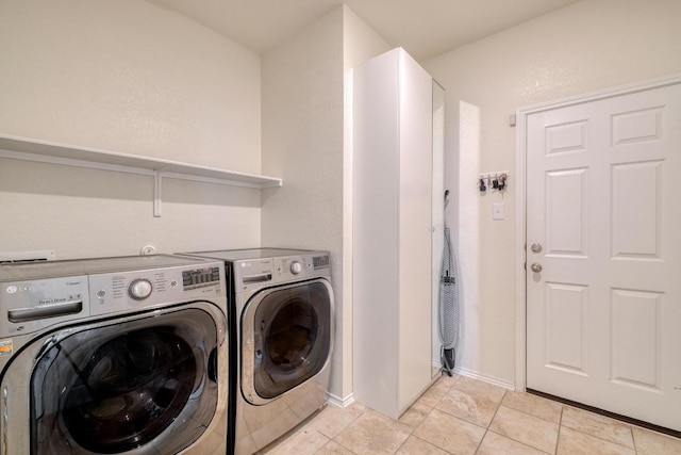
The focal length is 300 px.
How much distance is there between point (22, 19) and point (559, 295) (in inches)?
132

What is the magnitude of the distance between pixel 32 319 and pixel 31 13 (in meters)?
1.59

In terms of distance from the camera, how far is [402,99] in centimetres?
176

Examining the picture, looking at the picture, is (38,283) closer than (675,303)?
Yes

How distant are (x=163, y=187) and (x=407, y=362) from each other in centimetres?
190

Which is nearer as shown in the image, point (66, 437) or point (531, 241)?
point (66, 437)

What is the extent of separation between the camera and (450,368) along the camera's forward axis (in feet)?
7.48

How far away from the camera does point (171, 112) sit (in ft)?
6.43

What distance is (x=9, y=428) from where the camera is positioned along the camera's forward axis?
0.83m

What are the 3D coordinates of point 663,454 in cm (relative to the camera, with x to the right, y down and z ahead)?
(160, 112, 147)

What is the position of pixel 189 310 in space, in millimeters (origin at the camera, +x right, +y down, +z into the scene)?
(-607, 335, 1197)

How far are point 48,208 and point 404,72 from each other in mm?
2063

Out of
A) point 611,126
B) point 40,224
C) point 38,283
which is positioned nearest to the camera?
point 38,283

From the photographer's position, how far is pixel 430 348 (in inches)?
81.7

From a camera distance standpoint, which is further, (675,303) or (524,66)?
(524,66)

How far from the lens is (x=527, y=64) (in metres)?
2.04

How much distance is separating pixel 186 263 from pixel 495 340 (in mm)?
2096

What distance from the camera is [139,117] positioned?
1.82m

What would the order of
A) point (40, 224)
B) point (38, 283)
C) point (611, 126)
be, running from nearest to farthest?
point (38, 283)
point (40, 224)
point (611, 126)

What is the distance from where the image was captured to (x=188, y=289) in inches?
47.0

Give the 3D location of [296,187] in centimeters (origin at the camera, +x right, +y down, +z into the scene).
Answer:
(-32, -30, 217)

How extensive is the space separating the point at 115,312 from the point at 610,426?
2.52 metres

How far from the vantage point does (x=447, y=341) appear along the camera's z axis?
2254 millimetres
